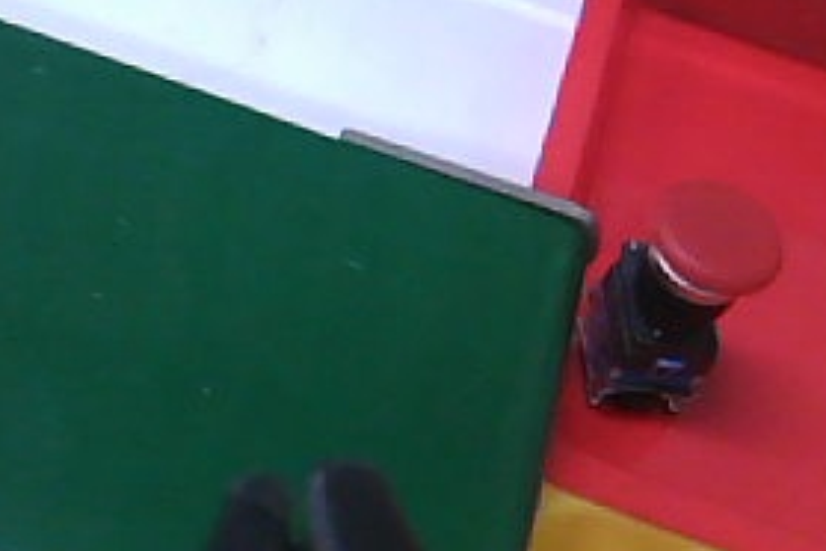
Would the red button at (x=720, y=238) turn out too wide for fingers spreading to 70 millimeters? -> No
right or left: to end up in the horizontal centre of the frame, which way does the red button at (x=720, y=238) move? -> Left
